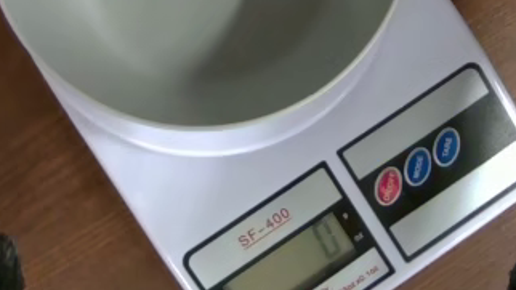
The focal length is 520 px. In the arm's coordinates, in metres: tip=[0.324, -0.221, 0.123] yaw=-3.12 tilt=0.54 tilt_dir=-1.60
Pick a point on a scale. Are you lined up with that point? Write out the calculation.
Scale: pixel (294, 226)
Spot straight below the gripper: (262, 197)
Error right in the image ≈ 0.013 m
Error up in the image ≈ -0.011 m
Image right, in the arm's axes = (cos(yaw), sin(yaw)) = (cos(-3.12), sin(-3.12)) = (-1.000, -0.022)
Image up, in the arm's axes = (-sin(yaw), cos(yaw)) = (0.022, -1.000)
Move = error right × image right + error up × image up = 0.013 × (-1.000, -0.022) + (-0.011) × (0.022, -1.000) = (-0.013, 0.011) m
Target = tip + move = (0.324, -0.221) + (-0.013, 0.011) = (0.311, -0.210) m
Distance to move = √((-0.013)² + 0.011²) = 0.017 m
Lined up (within 0.02 m)? 0.017 < 0.02, so yes
